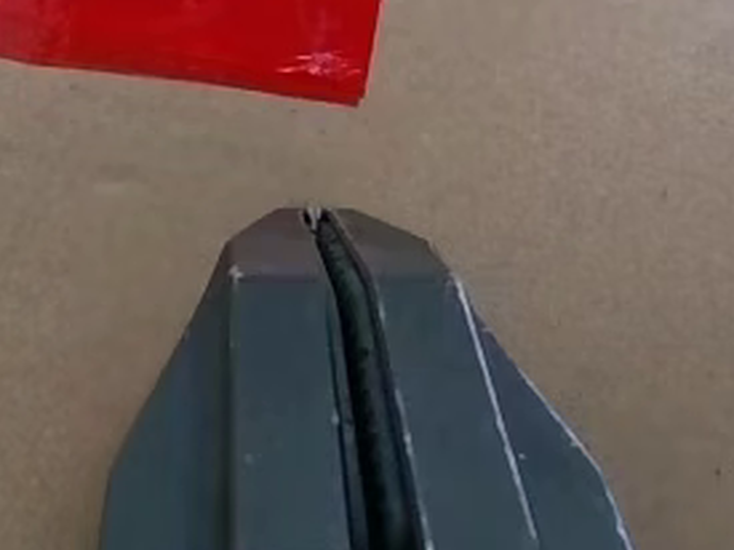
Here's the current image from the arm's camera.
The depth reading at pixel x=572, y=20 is 12.3 cm.
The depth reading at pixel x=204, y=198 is 10.6 cm.
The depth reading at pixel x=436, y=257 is 8.5 cm.
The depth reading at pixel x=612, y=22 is 12.3 cm.
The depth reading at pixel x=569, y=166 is 11.3 cm.
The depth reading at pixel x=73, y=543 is 8.5 cm.
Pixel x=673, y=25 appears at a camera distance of 12.4 cm.
